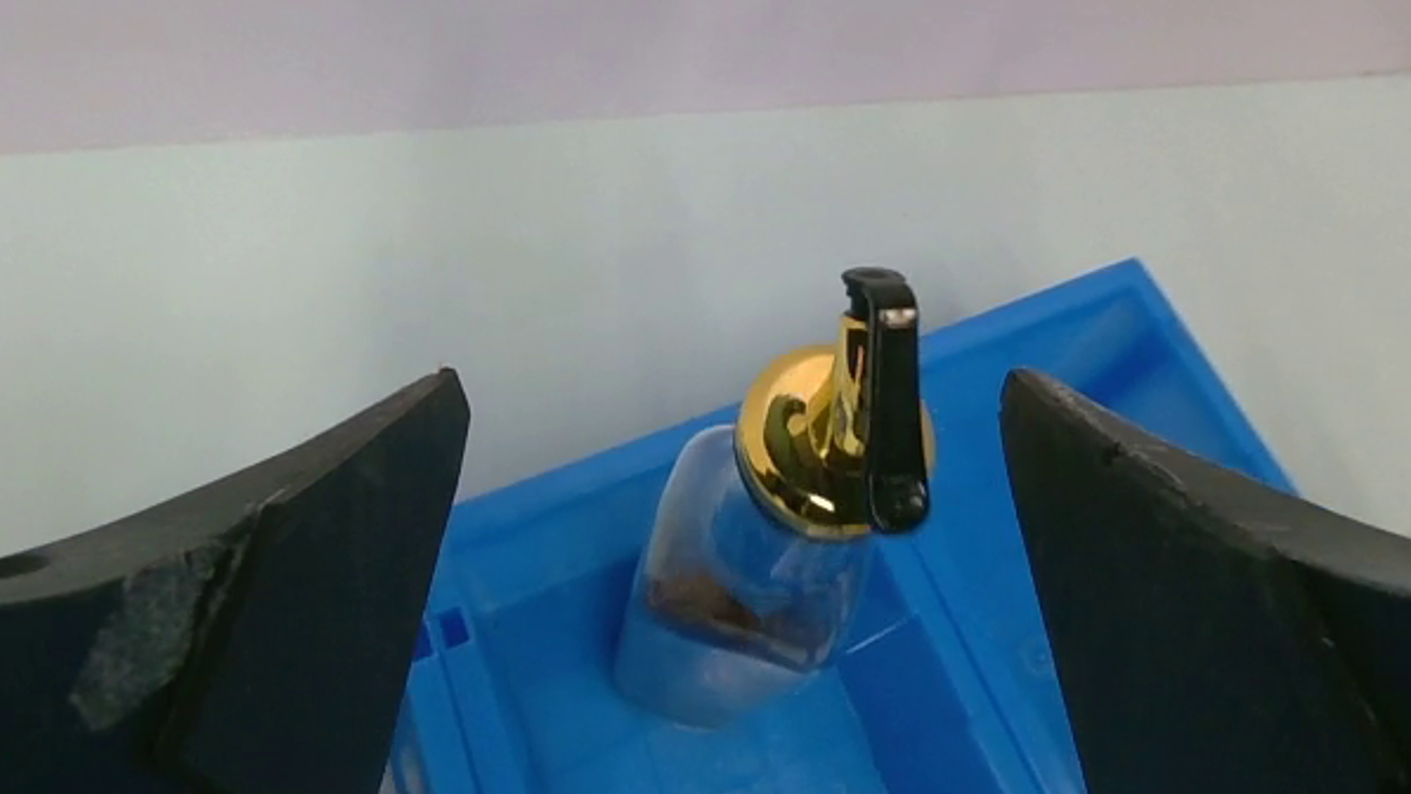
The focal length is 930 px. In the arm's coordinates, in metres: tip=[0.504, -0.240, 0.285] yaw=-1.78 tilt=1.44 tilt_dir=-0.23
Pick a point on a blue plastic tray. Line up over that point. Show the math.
Blue plastic tray: pixel (930, 738)
Going straight down, the gripper lands at: (685, 531)
Error right in the picture ≈ 0.098 m
Error up in the picture ≈ -0.029 m
Picture right, in the arm's axes = (cos(yaw), sin(yaw)) = (cos(-1.78), sin(-1.78)) = (-0.208, -0.978)
Picture up, in the arm's axes = (-sin(yaw), cos(yaw)) = (0.978, -0.208)
Move = error right × picture right + error up × picture up = 0.098 × (-0.208, -0.978) + (-0.029) × (0.978, -0.208) = (-0.049, -0.090) m
New position = tip + move = (0.504, -0.240) + (-0.049, -0.090) = (0.455, -0.330) m
Length of the move = √((-0.049)² + (-0.090)²) = 0.102 m
Already lined up (within 0.02 m)? 0.102 ≥ 0.02, so no
